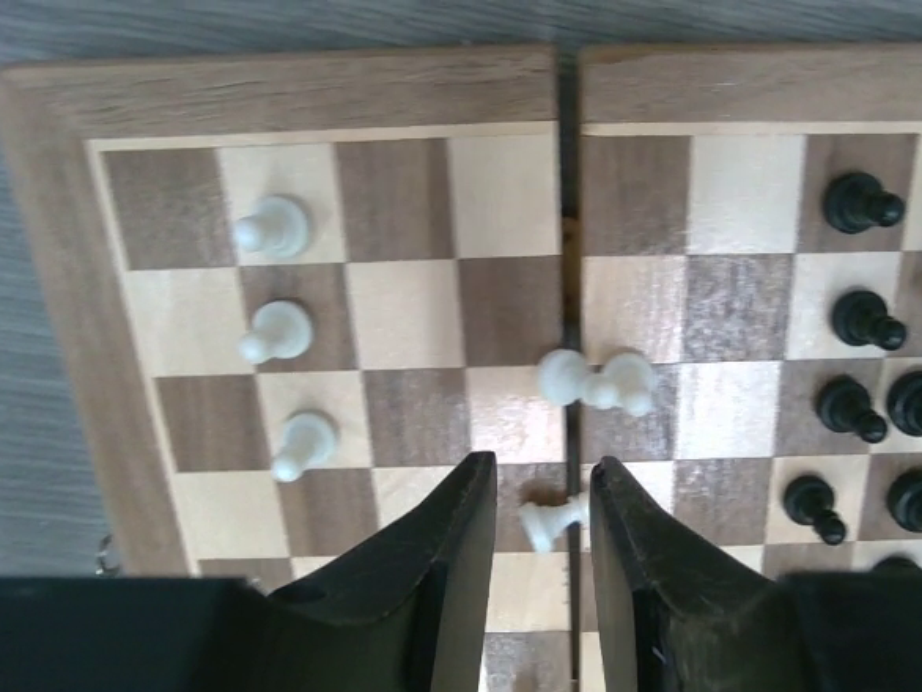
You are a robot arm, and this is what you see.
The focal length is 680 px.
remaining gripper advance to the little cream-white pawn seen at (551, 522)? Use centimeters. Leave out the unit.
1.4
